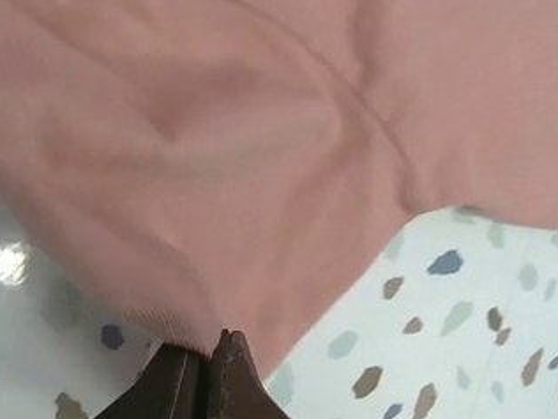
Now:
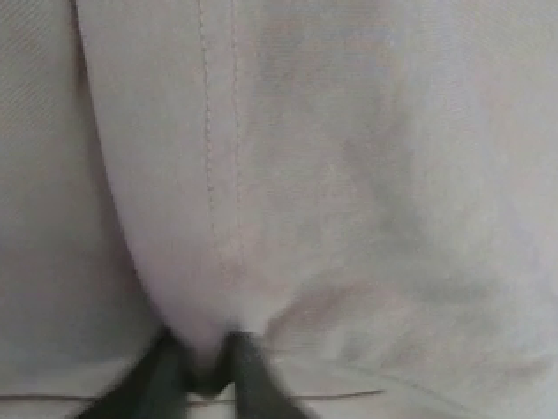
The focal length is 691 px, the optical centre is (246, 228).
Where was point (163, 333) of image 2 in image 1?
on the gripper
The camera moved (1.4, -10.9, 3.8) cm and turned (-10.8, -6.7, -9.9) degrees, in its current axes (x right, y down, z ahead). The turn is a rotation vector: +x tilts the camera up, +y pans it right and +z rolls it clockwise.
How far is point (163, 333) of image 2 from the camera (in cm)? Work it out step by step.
In image 1: it moves with the camera, so can't triangulate
Depth: about 13.8 cm
